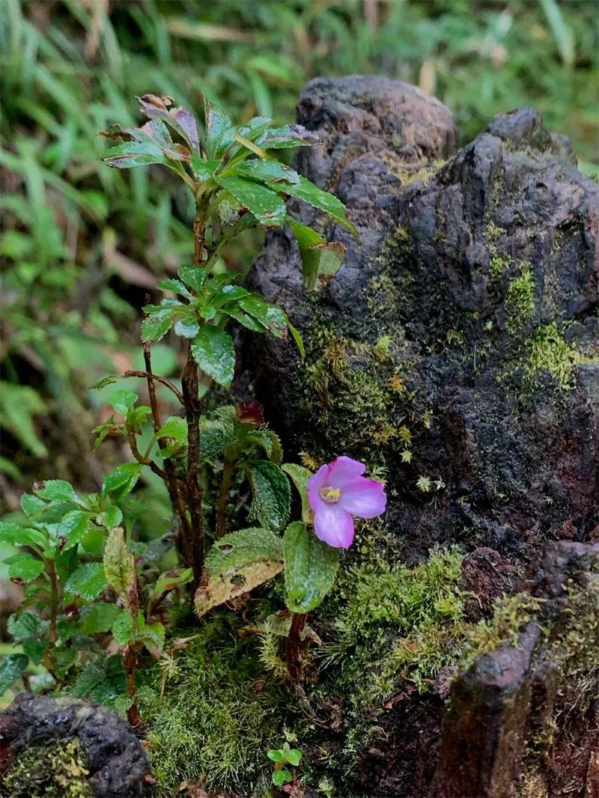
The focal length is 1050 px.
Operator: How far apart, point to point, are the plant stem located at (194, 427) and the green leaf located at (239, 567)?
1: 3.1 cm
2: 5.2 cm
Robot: 2
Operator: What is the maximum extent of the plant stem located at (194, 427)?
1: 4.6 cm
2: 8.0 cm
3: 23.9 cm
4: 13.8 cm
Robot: 4
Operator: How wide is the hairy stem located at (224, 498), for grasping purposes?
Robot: 0.4 cm
